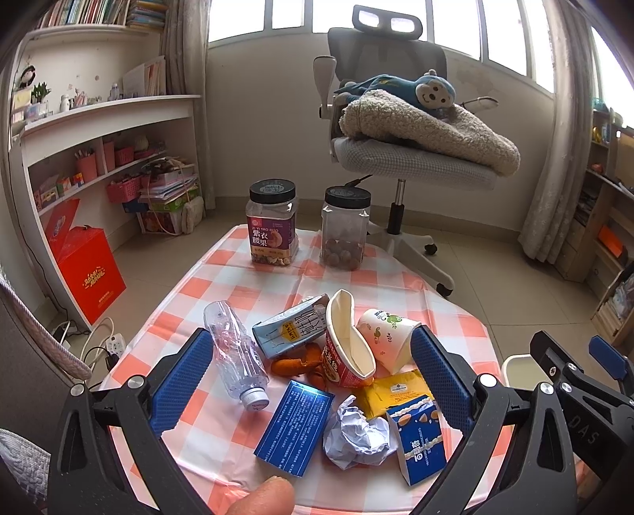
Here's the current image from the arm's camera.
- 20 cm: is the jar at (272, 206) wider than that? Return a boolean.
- False
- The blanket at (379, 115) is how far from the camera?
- 47 cm
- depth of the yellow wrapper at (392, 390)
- 28 cm
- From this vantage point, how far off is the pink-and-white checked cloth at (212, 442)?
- 22 cm
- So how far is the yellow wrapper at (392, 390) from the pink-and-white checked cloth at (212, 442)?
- 24 cm
